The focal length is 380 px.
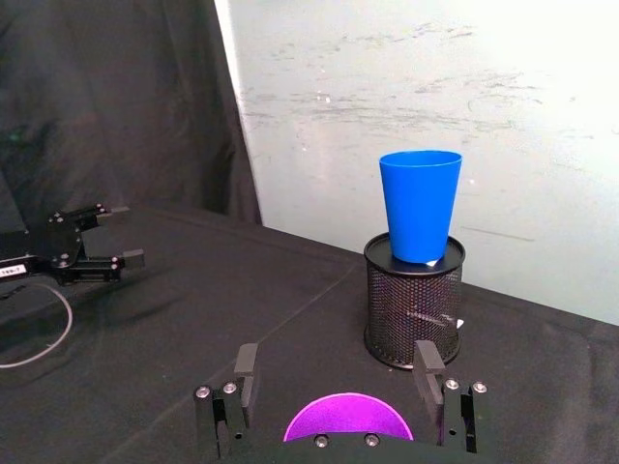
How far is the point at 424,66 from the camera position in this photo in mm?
657

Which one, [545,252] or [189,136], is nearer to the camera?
[545,252]

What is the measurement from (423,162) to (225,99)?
802 mm

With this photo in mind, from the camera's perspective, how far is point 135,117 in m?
0.85

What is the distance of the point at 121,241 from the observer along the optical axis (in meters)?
0.67

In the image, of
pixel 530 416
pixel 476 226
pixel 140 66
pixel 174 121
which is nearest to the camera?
pixel 530 416

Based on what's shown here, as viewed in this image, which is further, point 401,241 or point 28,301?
point 28,301

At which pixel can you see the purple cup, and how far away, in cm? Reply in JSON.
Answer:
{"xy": [348, 423], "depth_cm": 22.0}

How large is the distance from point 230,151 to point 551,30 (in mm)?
763

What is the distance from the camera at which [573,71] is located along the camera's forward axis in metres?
0.52

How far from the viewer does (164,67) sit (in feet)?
2.84

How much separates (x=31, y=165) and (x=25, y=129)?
2.77 inches

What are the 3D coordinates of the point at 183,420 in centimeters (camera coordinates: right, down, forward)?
(-10.0, 15.1, 30.2)

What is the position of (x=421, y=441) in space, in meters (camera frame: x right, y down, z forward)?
(0.080, 0.148, 0.268)

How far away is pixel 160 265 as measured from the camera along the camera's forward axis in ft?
1.86

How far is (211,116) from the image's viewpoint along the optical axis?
3.207 ft

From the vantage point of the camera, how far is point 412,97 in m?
0.69

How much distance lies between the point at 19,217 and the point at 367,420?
0.82m
